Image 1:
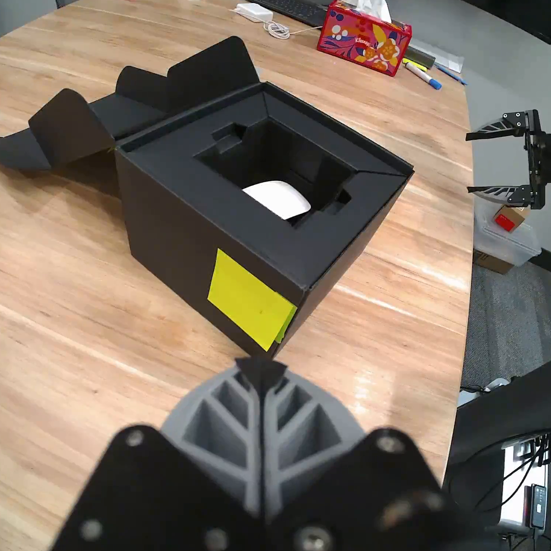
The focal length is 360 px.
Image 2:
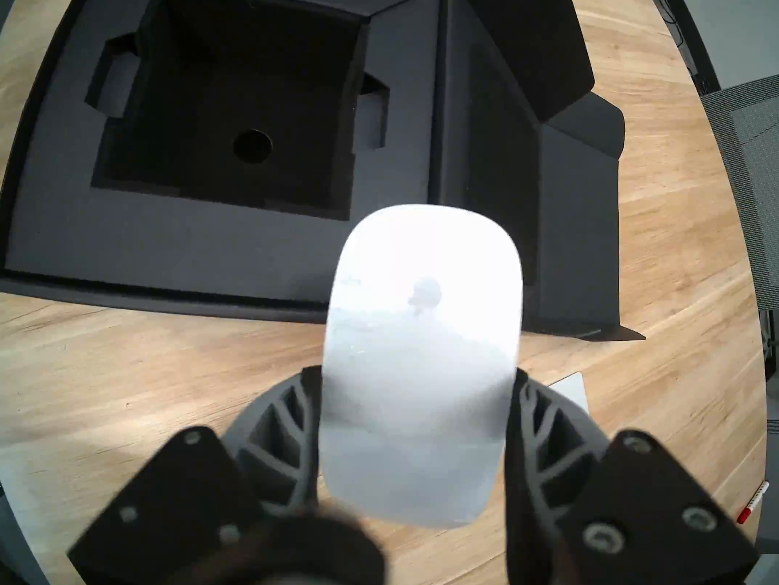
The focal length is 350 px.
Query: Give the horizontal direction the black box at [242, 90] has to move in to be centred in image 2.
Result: right
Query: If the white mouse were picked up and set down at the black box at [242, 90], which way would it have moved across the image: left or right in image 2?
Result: left
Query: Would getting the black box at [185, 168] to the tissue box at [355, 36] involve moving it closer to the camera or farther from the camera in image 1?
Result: farther
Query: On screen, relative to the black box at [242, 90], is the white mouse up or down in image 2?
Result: down
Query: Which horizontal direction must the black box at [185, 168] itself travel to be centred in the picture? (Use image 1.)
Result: right
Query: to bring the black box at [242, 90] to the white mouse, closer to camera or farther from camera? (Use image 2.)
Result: closer
